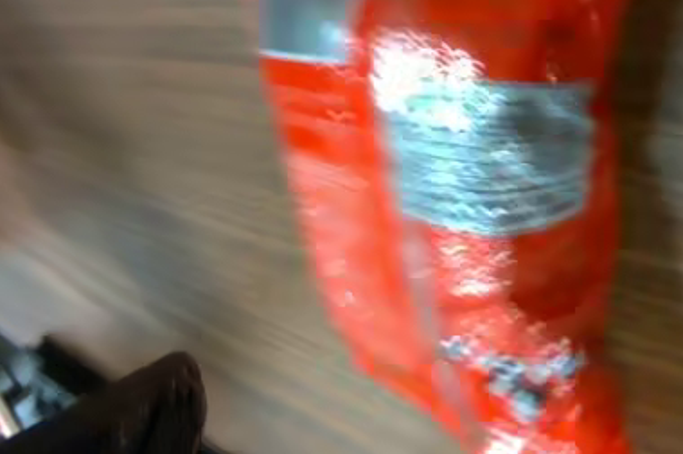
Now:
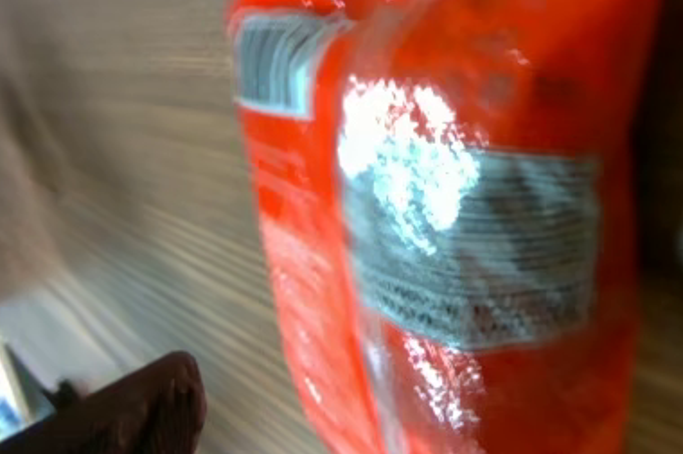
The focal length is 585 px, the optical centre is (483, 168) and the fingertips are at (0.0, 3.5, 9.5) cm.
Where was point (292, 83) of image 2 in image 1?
[321, 34]
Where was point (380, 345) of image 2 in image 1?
[415, 243]
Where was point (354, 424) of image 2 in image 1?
[384, 317]
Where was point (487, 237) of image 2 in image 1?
[509, 147]
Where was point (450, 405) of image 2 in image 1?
[481, 278]
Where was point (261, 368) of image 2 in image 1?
[272, 298]
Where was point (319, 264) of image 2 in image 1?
[353, 186]
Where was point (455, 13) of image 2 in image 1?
out of view
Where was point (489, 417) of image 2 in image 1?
[513, 282]
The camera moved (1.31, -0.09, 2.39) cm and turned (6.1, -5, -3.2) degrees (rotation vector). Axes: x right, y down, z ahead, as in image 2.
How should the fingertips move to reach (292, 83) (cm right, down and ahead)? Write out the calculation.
Same point in image 1: (321, 34)
Lens distortion: small
Without the rotation = (321, 34) rotated by (-6.1, 5, 3.2) degrees = (383, 93)
Disparity in x = 383 − 292 = 91 px
Pixels from centre = 383 − 483 = -100 px
Depth = (focal length × move right − pixels from centre × move ahead) / disparity = (585 × 1.31 − (-100) × 2.39) / 91 = (766.35 − (-239)) / 91 = 1005.35 / 91 = 11.0 cm
Right of the camera = (x − centre x) × depth / focal length = (292 − 483) × 11.0 / 585 = -3.6 cm
Down from the camera = (y − centre y) × depth / focal length = (83 − 168) × 11.0 / 585 = -1.6 cm
From the fingertips = (right, down, depth) − fingertips = (-3.6, -1.6, 11.0) − (0.0, 3.5, 9.5) = (-3.6, -5.1, 1.5) cm
If I closed now, would that point be between the fingertips? no
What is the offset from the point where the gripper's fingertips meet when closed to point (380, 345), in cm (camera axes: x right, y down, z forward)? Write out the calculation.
Same point in image 1: (415, 243)
Lens distortion: small
Without the rotation = (415, 243) rotated by (-6.1, 5, 3.2) degrees = (460, 304)
Disparity in x = 460 − 380 = 80 px
Pixels from centre = 460 − 483 = -23 px
Depth = (focal length × move right − pixels from centre × move ahead) / disparity = (585 × 1.31 − (-23) × 2.39) / 80 = (766.35 − (-54.97)) / 80 = 821.32 / 80 = 10.3 cm
Right of the camera = (x − centre x) × depth / focal length = (380 − 483) × 10.3 / 585 = -1.8 cm
Down from the camera = (y − centre y) × depth / focal length = (345 − 168) × 10.3 / 585 = 3.1 cm
From the fingertips = (right, down, depth) − fingertips = (-1.8, 3.1, 10.3) − (0.0, 3.5, 9.5) = (-1.8, -0.4, 0.8) cm
If I closed now, would that point be between the fingertips? maybe
